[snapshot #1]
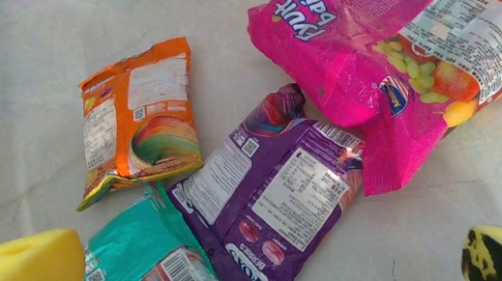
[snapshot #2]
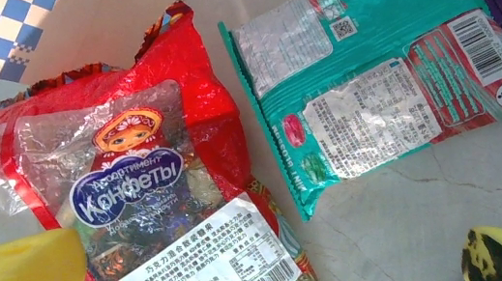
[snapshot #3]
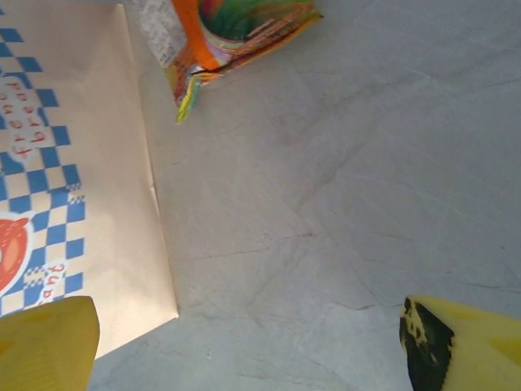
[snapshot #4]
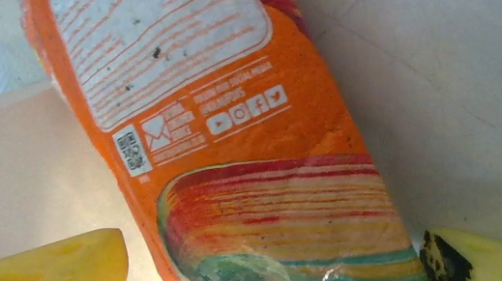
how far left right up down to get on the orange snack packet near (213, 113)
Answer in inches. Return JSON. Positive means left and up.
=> {"left_in": 0.5, "up_in": 1.5}
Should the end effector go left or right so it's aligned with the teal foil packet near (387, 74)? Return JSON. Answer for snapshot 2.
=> {"answer": "right"}
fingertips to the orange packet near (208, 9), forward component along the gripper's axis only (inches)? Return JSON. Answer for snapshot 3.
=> {"answer_in": 6.3}
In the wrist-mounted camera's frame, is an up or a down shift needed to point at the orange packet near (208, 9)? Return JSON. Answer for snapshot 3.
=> {"answer": "up"}
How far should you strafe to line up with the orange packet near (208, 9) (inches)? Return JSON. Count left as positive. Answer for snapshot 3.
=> {"left_in": 0.8}
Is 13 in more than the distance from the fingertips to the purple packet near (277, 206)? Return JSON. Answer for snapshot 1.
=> {"answer": true}
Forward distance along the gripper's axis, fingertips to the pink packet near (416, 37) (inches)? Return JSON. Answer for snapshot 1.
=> {"answer_in": 8.9}
